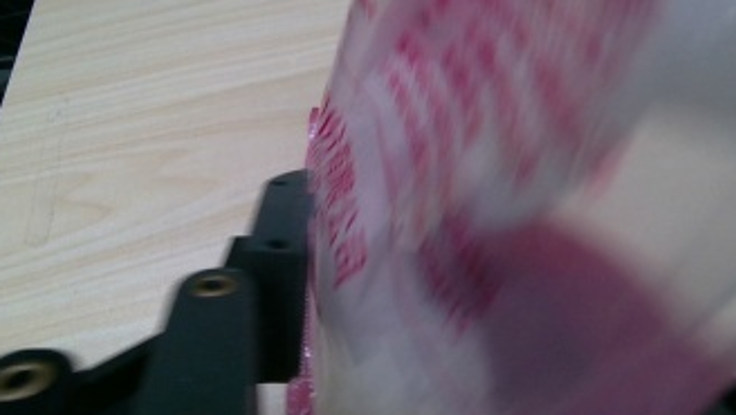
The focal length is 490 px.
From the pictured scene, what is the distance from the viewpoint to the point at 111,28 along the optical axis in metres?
0.252

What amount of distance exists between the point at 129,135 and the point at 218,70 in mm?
51

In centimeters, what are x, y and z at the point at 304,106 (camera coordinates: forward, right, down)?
(20.3, -2.7, -4.2)

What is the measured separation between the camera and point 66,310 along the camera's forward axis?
0.506ft

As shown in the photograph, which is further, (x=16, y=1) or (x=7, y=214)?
(x=16, y=1)

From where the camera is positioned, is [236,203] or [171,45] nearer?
[236,203]

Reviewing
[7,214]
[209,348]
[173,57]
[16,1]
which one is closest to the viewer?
[209,348]

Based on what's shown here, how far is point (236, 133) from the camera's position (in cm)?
19.7

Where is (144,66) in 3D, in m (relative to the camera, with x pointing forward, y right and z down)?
(0.229, -0.108, -0.068)

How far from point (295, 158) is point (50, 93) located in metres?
0.134

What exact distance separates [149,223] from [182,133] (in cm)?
4.5

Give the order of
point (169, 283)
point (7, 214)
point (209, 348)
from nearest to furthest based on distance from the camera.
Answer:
point (209, 348) < point (169, 283) < point (7, 214)

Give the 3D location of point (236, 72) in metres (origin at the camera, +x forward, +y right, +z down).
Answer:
(0.220, -0.060, -0.062)

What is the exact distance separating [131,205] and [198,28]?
0.113 metres

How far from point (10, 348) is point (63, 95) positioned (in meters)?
0.126

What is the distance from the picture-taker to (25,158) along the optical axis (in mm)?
198

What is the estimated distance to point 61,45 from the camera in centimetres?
24.6

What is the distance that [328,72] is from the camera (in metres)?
0.215

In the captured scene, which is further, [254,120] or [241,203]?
[254,120]

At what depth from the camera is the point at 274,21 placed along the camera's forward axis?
0.242m

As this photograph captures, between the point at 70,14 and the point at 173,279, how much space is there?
0.198 m

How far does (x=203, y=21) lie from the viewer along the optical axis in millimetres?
249

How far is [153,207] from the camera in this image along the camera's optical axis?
17.7 cm
